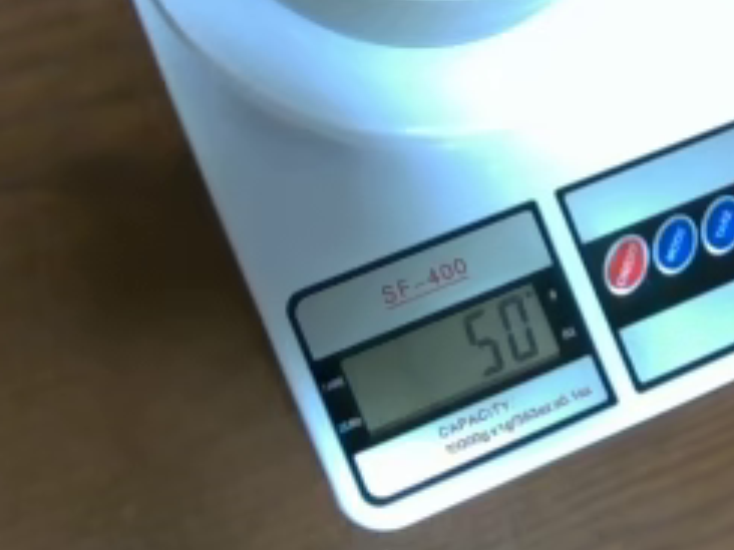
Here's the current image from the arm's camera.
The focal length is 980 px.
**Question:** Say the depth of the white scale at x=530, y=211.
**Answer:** 0.247 m

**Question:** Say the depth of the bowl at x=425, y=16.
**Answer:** 0.197 m

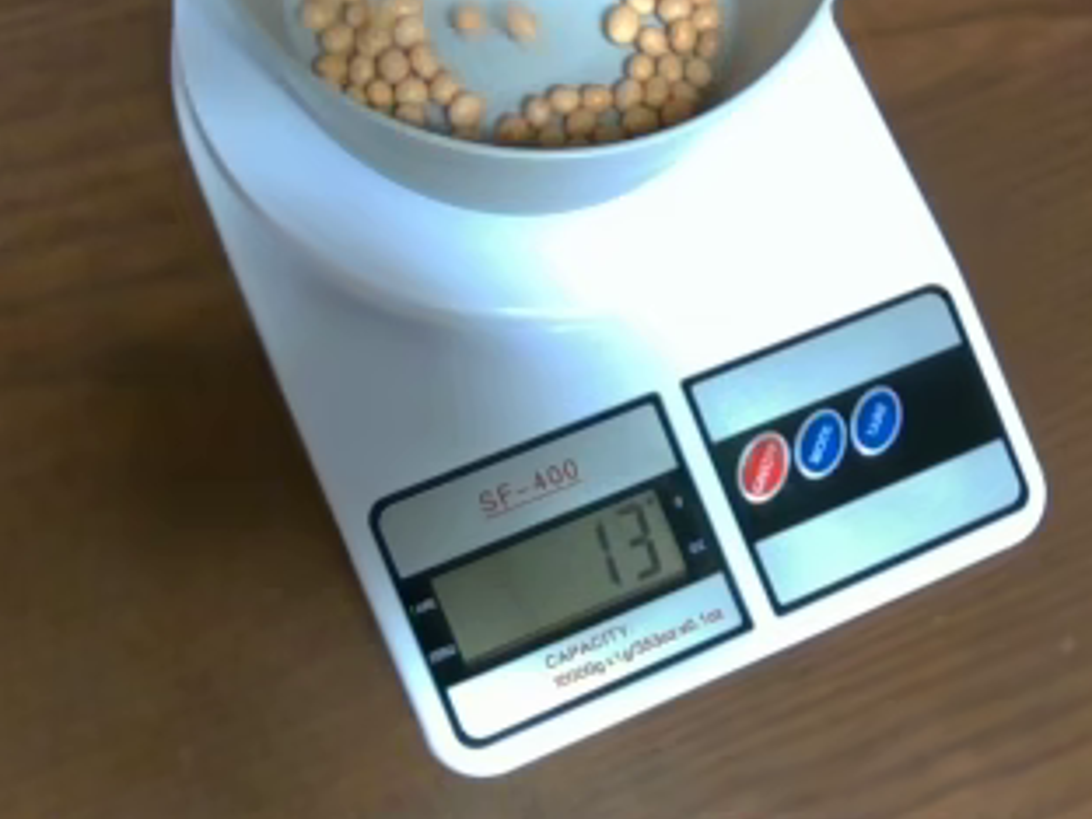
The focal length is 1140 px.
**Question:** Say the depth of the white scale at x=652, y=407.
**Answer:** 0.247 m

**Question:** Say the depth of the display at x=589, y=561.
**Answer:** 0.242 m

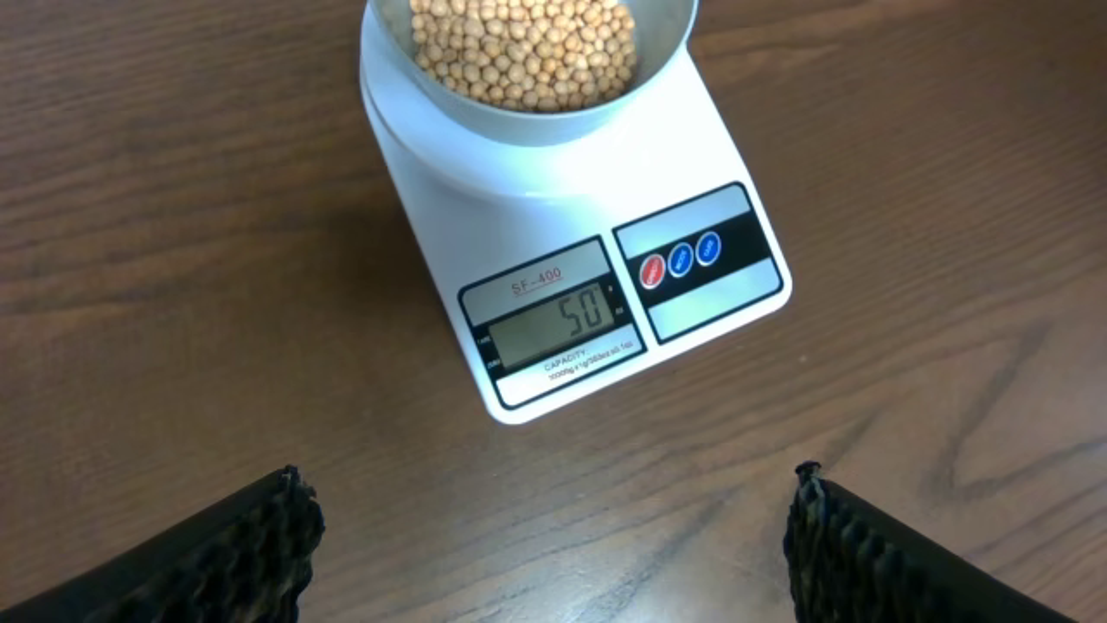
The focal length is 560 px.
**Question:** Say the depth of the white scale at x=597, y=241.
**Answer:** 0.247 m

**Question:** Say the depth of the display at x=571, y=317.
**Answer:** 0.242 m

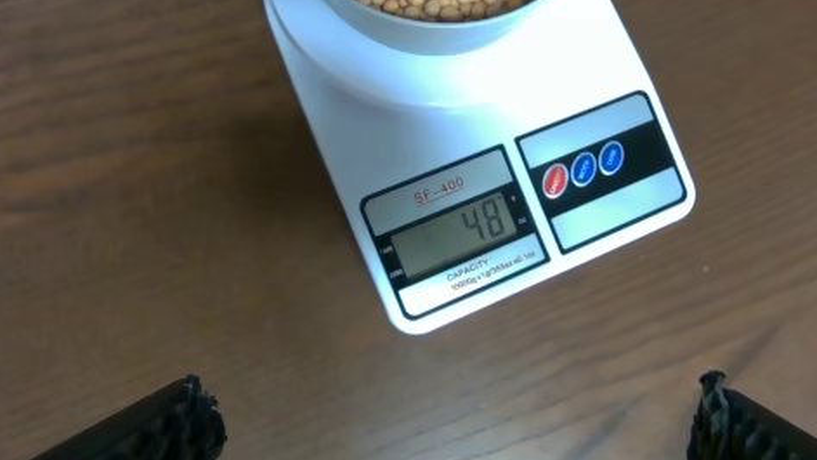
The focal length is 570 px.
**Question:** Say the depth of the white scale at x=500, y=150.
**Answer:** 0.248 m

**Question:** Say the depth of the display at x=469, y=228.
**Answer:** 0.242 m

